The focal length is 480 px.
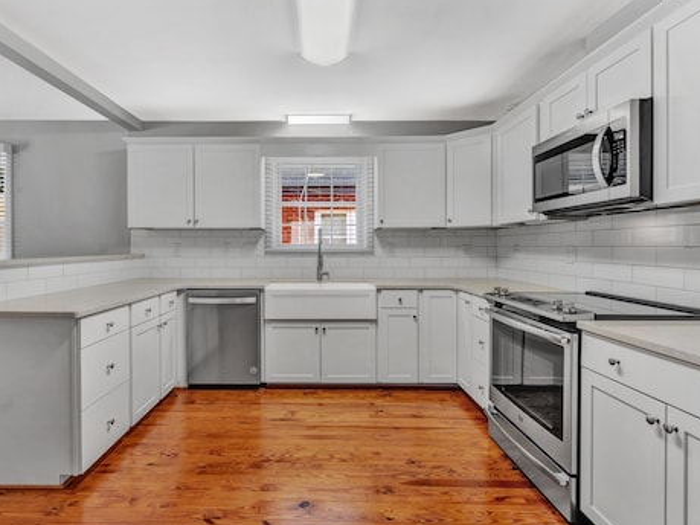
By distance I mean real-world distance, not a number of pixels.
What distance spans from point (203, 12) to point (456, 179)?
2539 millimetres

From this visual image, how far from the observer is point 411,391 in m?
3.98

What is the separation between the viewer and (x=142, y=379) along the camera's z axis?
3084mm

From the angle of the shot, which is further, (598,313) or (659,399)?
(598,313)

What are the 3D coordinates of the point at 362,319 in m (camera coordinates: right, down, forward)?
(0.09, 0.46, 3.94)

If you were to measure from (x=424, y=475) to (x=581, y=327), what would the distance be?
108 cm

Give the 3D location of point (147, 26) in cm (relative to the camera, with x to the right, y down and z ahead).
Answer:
(-114, -132, 260)

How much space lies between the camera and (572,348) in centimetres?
211

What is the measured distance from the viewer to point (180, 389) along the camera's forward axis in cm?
381

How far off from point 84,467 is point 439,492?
5.69 feet

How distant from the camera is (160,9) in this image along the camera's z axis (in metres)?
2.42

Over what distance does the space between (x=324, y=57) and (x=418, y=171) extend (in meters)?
1.68

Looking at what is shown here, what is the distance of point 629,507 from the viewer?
180 centimetres

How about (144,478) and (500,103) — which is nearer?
(144,478)

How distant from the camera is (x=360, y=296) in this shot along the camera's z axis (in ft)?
12.9

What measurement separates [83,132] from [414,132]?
3220 millimetres

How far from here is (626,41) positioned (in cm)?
228

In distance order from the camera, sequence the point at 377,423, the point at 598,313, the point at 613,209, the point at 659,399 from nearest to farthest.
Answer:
the point at 659,399 < the point at 598,313 < the point at 613,209 < the point at 377,423

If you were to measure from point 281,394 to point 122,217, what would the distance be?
92.5 inches

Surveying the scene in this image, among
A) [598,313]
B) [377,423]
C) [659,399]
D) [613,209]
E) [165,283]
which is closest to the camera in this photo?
[659,399]

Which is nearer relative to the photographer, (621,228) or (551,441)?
(551,441)

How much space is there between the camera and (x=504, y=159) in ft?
12.5

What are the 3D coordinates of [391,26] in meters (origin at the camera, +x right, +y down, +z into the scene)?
(0.22, -1.32, 2.74)
